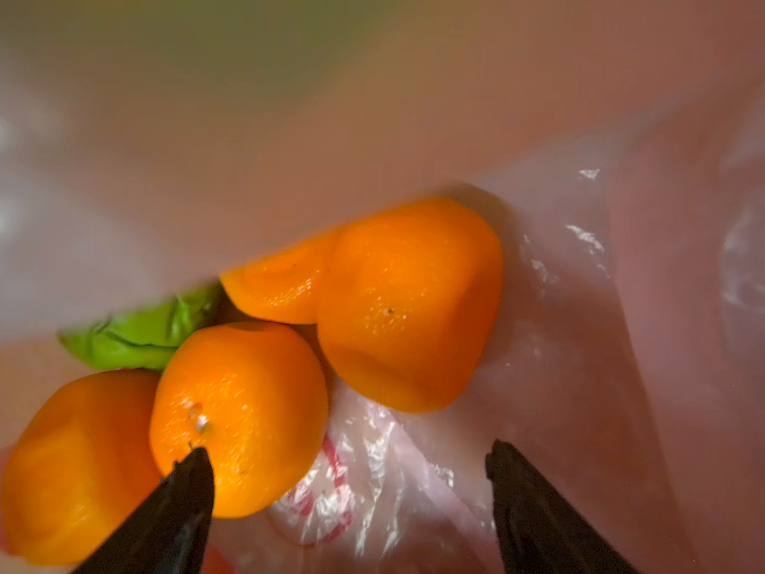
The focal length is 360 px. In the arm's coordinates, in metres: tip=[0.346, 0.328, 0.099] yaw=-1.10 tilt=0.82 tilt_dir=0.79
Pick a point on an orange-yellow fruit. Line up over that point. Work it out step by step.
Orange-yellow fruit: at (241, 402)
Spot straight below the gripper: (402, 425)
Error right in the image ≈ -0.052 m
Error up in the image ≈ 0.012 m
Image right, in the arm's axes = (cos(yaw), sin(yaw)) = (cos(-1.10), sin(-1.10)) = (0.454, -0.891)
Image up, in the arm's axes = (-sin(yaw), cos(yaw)) = (0.891, 0.454)
Move = error right × image right + error up × image up = -0.052 × (0.454, -0.891) + 0.012 × (0.891, 0.454) = (-0.013, 0.052) m
Goal = tip + move = (0.346, 0.328) + (-0.013, 0.052) = (0.333, 0.380) m
Length of the move = √((-0.013)² + 0.052²) = 0.054 m
Already lined up (within 0.02 m)? 0.054 ≥ 0.02, so no
